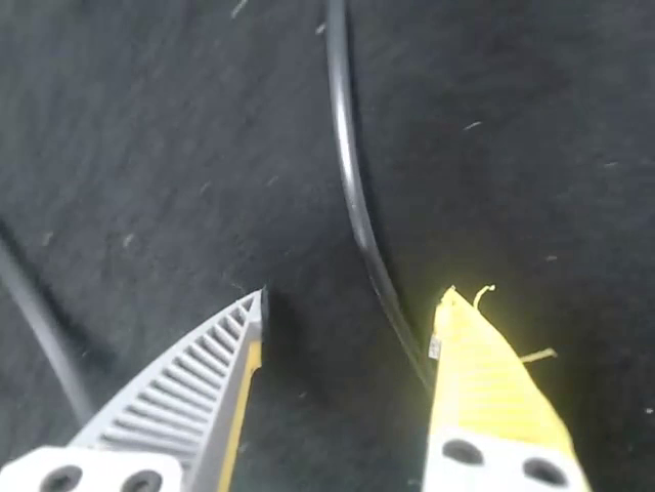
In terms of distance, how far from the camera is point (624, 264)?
0.132 metres

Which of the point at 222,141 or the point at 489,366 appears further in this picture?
the point at 222,141

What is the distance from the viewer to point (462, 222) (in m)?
0.129

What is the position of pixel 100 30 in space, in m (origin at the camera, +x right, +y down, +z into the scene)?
(-0.056, -0.055, 0.123)

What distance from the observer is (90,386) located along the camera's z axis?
12.2 cm

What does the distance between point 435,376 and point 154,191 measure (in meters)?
0.091

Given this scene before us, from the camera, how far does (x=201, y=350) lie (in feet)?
0.330

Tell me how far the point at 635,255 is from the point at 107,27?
0.516ft

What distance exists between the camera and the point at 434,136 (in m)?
0.128

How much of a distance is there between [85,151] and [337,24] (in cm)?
7.5

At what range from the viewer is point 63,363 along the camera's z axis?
122 mm

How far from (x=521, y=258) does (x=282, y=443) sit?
3.26 inches

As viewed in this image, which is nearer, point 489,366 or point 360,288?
point 489,366

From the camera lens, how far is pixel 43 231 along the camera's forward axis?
121 mm

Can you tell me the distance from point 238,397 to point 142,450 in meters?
0.024

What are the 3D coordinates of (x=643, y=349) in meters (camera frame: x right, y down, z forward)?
(0.093, 0.031, 0.133)

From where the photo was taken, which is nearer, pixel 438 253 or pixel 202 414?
pixel 202 414

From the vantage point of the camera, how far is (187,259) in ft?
0.406

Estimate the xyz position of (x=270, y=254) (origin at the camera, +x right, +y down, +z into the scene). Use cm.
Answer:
(-1.2, 0.4, 12.5)

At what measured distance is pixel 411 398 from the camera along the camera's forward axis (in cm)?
12.9
